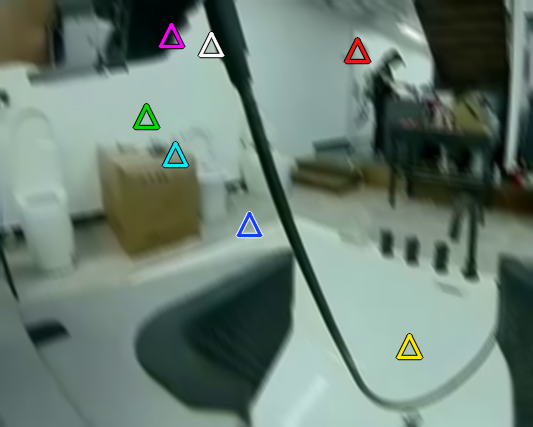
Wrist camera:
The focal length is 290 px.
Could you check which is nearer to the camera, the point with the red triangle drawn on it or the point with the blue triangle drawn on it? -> point with the blue triangle drawn on it
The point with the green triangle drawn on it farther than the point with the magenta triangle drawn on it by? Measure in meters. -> 2.39
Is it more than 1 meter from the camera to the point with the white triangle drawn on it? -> yes
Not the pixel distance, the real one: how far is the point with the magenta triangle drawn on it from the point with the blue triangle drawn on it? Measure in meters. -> 2.47
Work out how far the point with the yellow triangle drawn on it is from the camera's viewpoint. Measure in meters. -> 0.90
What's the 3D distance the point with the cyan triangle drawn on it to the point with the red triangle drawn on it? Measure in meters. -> 3.66
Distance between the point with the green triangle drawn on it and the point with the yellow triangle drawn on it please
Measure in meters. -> 2.66
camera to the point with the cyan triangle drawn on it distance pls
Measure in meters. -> 2.34
